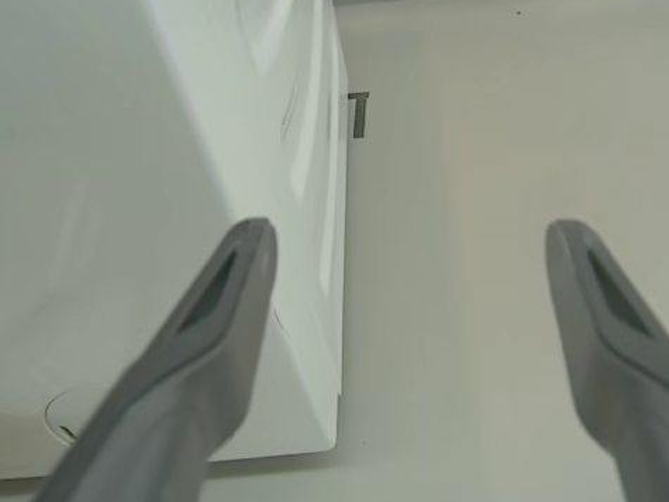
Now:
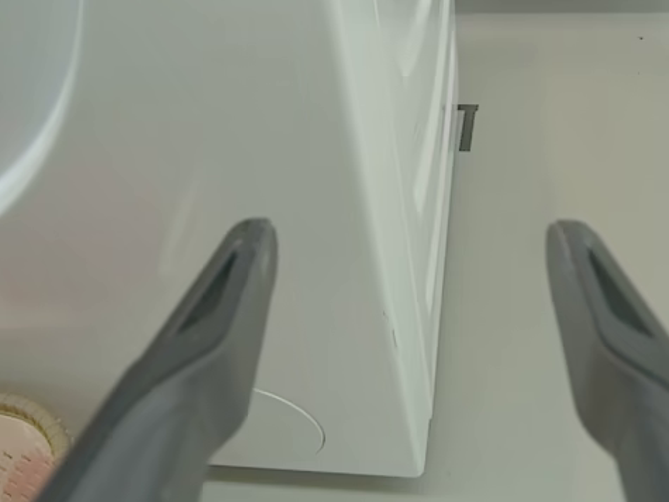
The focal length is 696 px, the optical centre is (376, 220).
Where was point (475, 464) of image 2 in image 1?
[387, 434]
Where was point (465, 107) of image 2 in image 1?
[356, 96]
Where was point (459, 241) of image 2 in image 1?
[358, 225]
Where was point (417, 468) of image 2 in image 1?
[329, 442]
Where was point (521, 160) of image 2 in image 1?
[412, 140]
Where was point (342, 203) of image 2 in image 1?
[203, 199]
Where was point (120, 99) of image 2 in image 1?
out of view
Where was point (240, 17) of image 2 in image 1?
[68, 33]
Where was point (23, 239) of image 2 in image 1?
out of view
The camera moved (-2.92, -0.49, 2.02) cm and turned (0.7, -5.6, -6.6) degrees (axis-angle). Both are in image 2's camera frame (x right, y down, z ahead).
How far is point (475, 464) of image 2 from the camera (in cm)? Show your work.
In image 1: (387, 434)
Lens distortion: small
Without the rotation = (387, 434) rotated by (-0.7, 5.6, 6.6) degrees = (430, 448)
Parallax in x = 430 − 475 = -45 px
Pixels from centre = 430 − 376 = 54 px
Depth = (focal length × move right − pixels from centre × move ahead) ÷ parallax = (696 × (-2.92) − 54 × 2.02) ÷ (-45) = (-2032.32 − 109.08) ÷ (-45) = -2141.4 ÷ (-45) = 47.6 cm
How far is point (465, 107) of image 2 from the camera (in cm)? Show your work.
In image 1: (356, 96)
Lens distortion: small
Without the rotation = (356, 96) rotated by (-0.7, 5.6, 6.6) degrees = (438, 107)
Parallax in x = 438 − 465 = -27 px
Pixels from centre = 438 − 376 = 62 px
Depth = (focal length × move right − pixels from centre × move ahead) ÷ parallax = (696 × (-2.92) − 62 × 2.02) ÷ (-27) = (-2032.32 − 125.24) ÷ (-27) = -2157.56 ÷ (-27) = 79.9 cm
